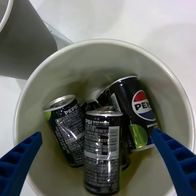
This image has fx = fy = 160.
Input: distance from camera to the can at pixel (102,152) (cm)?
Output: Approximately 20.6cm
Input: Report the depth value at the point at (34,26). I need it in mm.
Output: Approximately 294mm
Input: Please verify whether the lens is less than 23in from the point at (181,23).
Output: Yep
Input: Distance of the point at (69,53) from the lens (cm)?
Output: Approximately 21.3cm
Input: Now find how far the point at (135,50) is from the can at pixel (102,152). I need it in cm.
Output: Approximately 13.6cm
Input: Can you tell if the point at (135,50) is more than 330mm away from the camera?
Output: Nope
